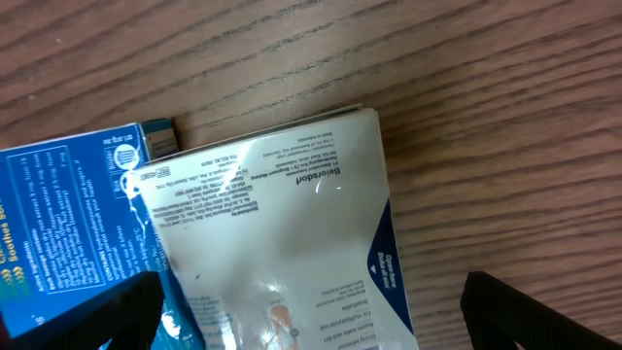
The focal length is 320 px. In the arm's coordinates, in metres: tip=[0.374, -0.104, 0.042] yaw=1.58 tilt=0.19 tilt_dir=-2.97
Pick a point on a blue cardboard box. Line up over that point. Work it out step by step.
Blue cardboard box: at (79, 242)
Spot straight below the gripper: (308, 271)
Offset right in the picture ≈ -0.087 m
Offset up in the picture ≈ 0.004 m
Picture right, in the arm's axes = (cos(yaw), sin(yaw)) = (cos(1.58), sin(1.58)) = (-0.009, 1.000)
Picture up, in the arm's axes = (-sin(yaw), cos(yaw)) = (-1.000, -0.009)
Move = offset right × picture right + offset up × picture up = -0.087 × (-0.009, 1.000) + 0.004 × (-1.000, -0.009) = (-0.003, -0.087) m
Goal = tip + move = (0.374, -0.104) + (-0.003, -0.087) = (0.371, -0.191) m
Distance to move = √((-0.003)² + (-0.087)²) = 0.087 m
Already lined up (within 0.02 m)? 0.087 ≥ 0.02, so no
